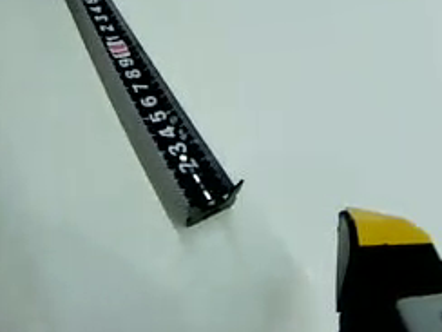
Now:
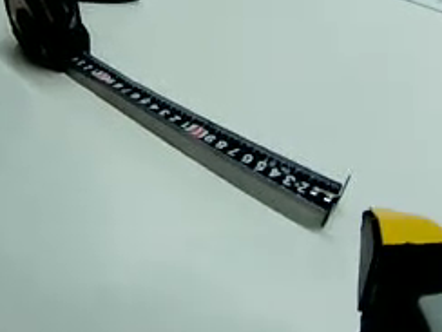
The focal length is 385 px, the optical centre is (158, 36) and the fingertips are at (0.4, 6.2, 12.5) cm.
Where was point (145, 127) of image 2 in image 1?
[79, 30]
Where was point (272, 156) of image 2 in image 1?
[177, 111]
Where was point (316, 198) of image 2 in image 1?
[193, 188]
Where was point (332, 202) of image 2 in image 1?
[214, 204]
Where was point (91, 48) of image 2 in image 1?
out of view
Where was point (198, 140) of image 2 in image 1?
[111, 60]
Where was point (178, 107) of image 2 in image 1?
[118, 17]
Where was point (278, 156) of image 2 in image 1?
[182, 114]
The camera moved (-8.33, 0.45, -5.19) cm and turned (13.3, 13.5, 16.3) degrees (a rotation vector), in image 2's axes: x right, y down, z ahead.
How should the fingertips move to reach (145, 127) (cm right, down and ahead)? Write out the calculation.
Same point in image 1: (79, 30)
Lens distortion: small
With the camera's turn undone = (79, 30) rotated by (-13.3, -13.5, -16.3) degrees = (-10, 163)
Disparity in x = -10 - 145 = -155 px
Pixels from centre = -10 - 158 = -168 px
Depth = (focal length * move right - pixels from centre * move ahead) / disparity = (385 * (-8.33) - (-168) * (-5.19)) / (-155) = (-3207.05 - 871.92) / (-155) = -4078.97 / (-155) = 26.3 cm
Right of the camera ≈ -0.9 cm
Down from the camera ≈ 6.4 cm
Offset = (right, down, depth) - fingertips = (-0.9, 6.4, 26.3) - (0.4, 6.2, 12.5) = (-1.3, 0.2, 13.8) cm
Between the fingers? no
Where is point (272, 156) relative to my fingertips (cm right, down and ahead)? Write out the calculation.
Same point in image 1: (177, 111)
Lens distortion: noticeable, but triangulation still works here
With the camera's turn undone = (177, 111) rotated by (-13.3, -13.5, -16.3) degrees = (120, 215)
Disparity in x = 120 - 272 = -152 px
Pixels from centre = 120 - 158 = -38 px
Depth = (focal length * move right - pixels from centre * move ahead) / disparity = (385 * (-8.33) - (-38) * (-5.19)) / (-152) = (-3207.05 - 197.22) / (-152) = -3404.27 / (-152) = 22.4 cm
Right of the camera ≈ 7.1 cm
Down from the camera ≈ 7.5 cm
Offset = (right, down, depth) - fingertips = (7.1, 7.5, 22.4) - (0.4, 6.2, 12.5) = (6.7, 1.3, 9.9) cm
Between the fingers? no
